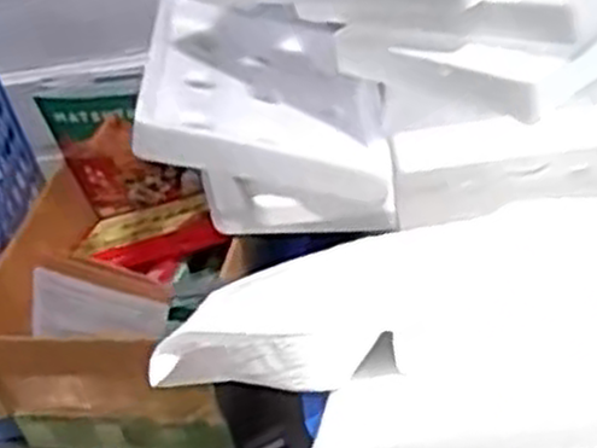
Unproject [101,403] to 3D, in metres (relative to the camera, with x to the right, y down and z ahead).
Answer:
(-0.157, 0.147, 0.783)

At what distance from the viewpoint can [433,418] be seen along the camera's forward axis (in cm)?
57.5

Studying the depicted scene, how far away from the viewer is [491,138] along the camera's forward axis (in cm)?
63.3

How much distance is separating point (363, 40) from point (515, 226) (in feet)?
0.634

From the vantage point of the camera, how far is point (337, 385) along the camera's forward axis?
2.179ft

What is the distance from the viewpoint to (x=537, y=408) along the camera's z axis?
55.7 centimetres

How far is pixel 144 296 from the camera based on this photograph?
0.692m

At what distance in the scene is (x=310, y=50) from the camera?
36.03 inches

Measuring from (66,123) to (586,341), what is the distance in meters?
0.504

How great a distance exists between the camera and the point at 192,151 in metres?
0.707

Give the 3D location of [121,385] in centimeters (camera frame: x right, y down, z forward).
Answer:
(-13.6, 12.8, 75.4)

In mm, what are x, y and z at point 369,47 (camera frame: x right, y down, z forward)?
(56, -135, 727)

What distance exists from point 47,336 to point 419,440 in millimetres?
300

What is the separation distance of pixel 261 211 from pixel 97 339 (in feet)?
0.510

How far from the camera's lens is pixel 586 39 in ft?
2.078

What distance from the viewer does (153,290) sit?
69.0cm
